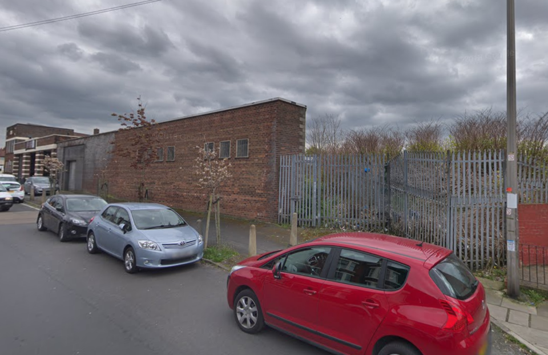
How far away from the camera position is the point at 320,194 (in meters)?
11.5

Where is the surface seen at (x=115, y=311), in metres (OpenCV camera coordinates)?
(-2.46, 2.07, 4.73)

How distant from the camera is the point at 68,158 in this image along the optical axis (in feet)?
101

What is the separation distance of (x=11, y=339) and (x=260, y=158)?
33.2 feet

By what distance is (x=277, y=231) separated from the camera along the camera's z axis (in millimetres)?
11156

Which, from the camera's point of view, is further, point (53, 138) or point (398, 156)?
point (53, 138)

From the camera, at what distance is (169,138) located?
18.1m

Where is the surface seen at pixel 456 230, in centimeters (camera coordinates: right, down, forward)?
(404, 118, 678)

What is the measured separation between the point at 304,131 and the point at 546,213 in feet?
29.8

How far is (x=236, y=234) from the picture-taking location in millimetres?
10773

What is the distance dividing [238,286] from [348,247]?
5.91 feet

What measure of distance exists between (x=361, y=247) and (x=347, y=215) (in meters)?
7.66

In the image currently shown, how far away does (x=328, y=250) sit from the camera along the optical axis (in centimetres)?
369

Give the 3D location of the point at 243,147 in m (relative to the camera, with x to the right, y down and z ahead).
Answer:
(-1.40, -1.39, 14.05)

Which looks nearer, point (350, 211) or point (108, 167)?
point (350, 211)

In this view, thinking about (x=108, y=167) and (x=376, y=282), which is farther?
(x=108, y=167)

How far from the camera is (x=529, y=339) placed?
418 cm

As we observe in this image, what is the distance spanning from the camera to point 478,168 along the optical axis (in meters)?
6.87

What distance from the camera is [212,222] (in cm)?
1299

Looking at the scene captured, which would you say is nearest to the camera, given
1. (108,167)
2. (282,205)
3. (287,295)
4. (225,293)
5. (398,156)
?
(287,295)

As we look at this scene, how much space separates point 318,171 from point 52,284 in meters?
8.57

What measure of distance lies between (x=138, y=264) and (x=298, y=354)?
13.9 ft

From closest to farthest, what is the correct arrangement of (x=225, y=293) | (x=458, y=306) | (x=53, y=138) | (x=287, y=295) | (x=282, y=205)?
1. (x=458, y=306)
2. (x=287, y=295)
3. (x=225, y=293)
4. (x=282, y=205)
5. (x=53, y=138)
